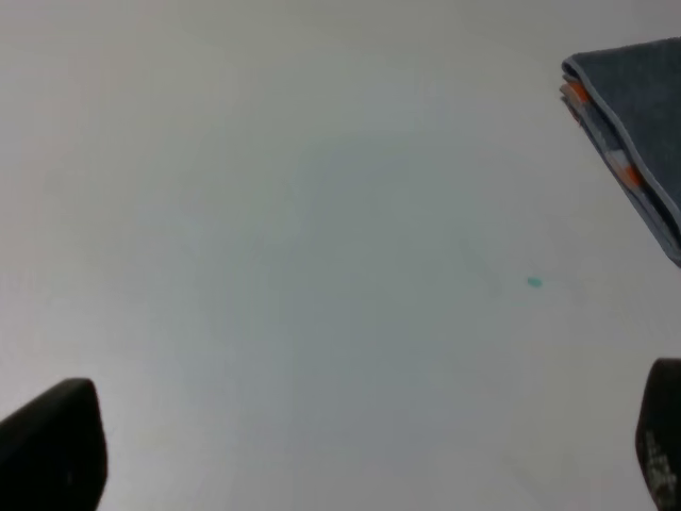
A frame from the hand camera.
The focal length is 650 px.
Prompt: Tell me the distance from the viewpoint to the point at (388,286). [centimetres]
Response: 37.9 cm.

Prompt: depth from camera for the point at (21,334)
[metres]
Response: 0.345 m.

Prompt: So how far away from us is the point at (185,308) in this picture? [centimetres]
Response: 36.1 cm.

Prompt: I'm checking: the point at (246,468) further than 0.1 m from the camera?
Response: Yes.

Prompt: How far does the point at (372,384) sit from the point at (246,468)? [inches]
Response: 3.1 in.

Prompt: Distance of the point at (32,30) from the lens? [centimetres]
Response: 45.3 cm.

